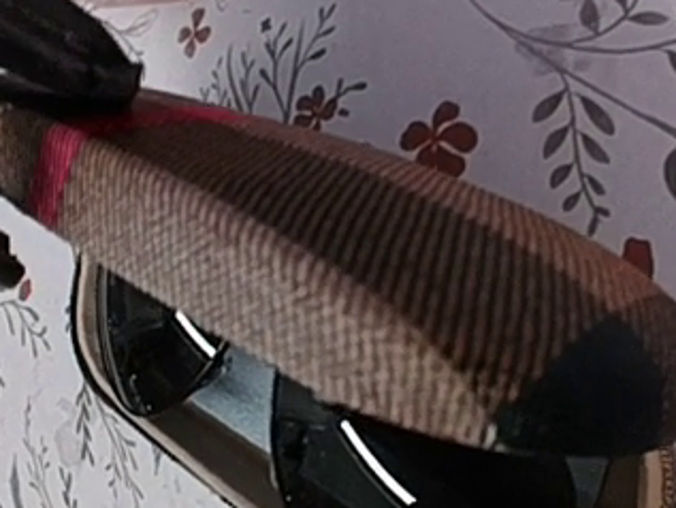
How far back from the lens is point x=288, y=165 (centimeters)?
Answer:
7.5
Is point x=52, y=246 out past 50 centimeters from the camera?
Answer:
no
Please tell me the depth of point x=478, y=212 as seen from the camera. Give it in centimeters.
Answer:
7.1
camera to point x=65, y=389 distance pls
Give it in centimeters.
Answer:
23.3
